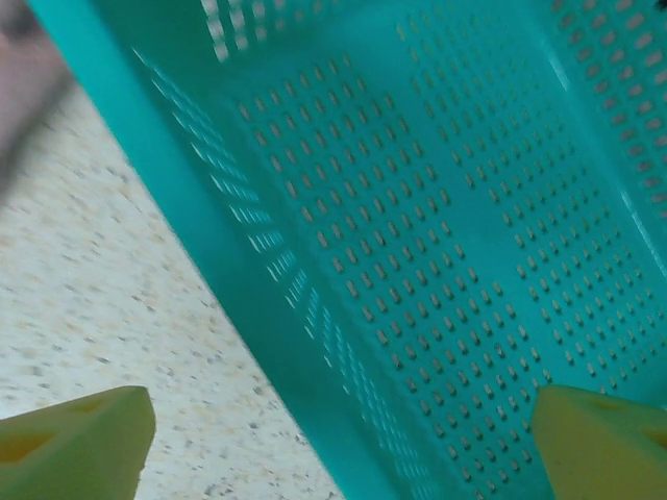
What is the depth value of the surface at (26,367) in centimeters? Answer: 18.3
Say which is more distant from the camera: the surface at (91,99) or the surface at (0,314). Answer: surface at (0,314)
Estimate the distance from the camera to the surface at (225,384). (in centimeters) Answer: 20.1
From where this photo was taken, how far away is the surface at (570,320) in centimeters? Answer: 23.8
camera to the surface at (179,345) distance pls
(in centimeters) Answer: 19.8
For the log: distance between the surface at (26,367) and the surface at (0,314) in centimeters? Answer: 2.7
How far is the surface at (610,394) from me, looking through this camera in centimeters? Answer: 24.0
